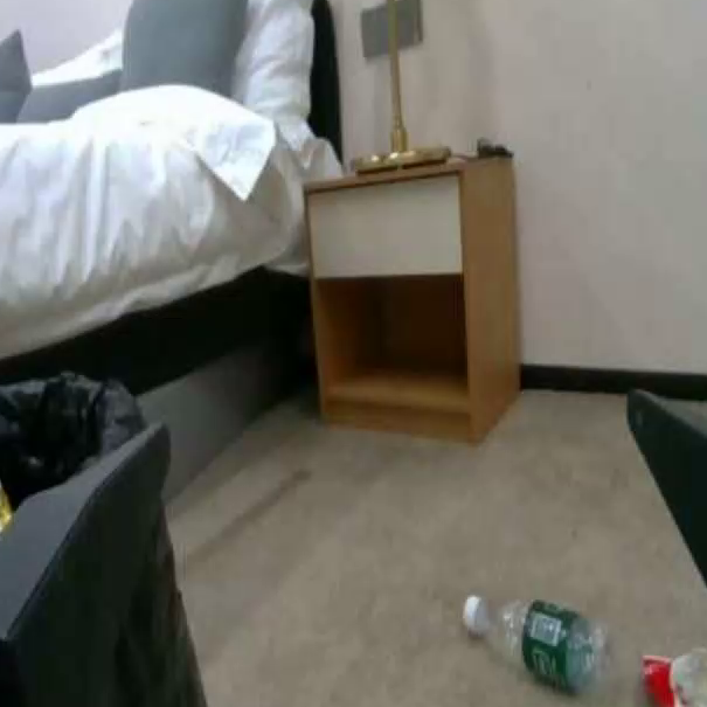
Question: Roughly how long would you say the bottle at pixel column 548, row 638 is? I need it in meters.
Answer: approximately 0.167 m

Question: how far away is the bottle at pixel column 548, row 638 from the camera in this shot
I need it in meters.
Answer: approximately 0.619 m

